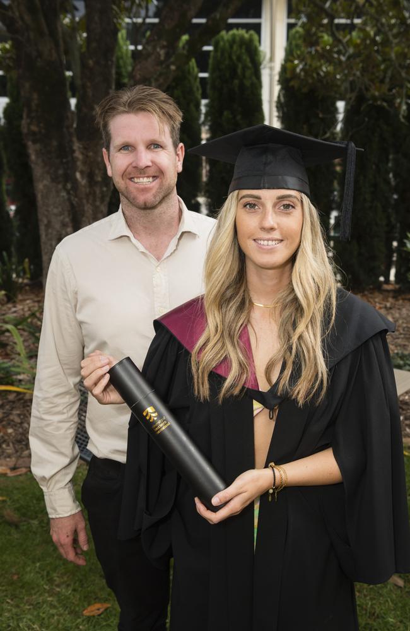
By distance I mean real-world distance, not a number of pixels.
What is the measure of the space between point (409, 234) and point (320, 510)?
212 inches

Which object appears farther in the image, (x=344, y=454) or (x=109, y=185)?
(x=109, y=185)

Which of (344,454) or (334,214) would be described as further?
(334,214)

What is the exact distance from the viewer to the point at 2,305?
23.8 ft

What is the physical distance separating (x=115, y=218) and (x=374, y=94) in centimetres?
574

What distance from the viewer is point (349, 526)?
181 cm

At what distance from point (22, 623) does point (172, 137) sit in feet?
7.87

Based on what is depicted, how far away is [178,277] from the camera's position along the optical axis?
2.27 meters

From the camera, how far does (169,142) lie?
7.52 feet

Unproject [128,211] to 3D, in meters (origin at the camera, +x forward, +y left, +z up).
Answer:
(2.28, 0.30, 0.40)

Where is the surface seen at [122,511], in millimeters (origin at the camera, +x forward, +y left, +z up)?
(2061, 290, -685)

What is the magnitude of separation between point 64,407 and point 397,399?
124cm

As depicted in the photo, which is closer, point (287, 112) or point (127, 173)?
point (127, 173)

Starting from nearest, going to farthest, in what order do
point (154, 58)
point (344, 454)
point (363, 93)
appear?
point (344, 454)
point (154, 58)
point (363, 93)

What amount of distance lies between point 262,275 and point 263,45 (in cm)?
1538

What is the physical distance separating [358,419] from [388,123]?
277 inches

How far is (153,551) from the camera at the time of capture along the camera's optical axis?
2.04 metres

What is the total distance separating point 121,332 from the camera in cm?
219

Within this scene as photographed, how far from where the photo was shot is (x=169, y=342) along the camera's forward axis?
1.94m

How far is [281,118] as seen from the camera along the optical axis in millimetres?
8133

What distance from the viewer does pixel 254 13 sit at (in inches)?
626

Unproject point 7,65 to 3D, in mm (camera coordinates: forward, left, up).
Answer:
(6426, 2156, 2720)

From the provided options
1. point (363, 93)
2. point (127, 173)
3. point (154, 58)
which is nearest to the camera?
point (127, 173)
